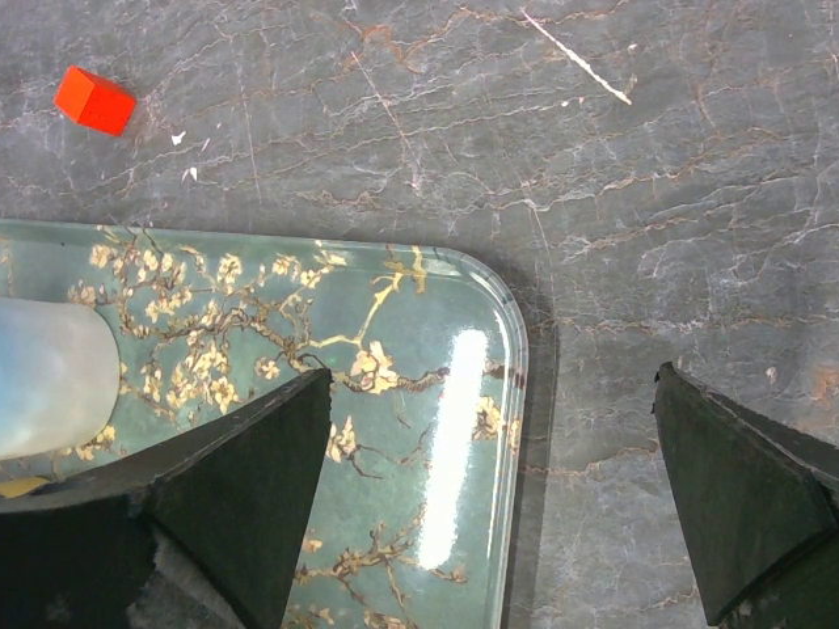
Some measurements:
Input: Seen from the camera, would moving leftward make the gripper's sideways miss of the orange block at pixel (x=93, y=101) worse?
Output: no
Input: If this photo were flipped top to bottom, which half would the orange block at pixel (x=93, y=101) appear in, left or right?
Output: left
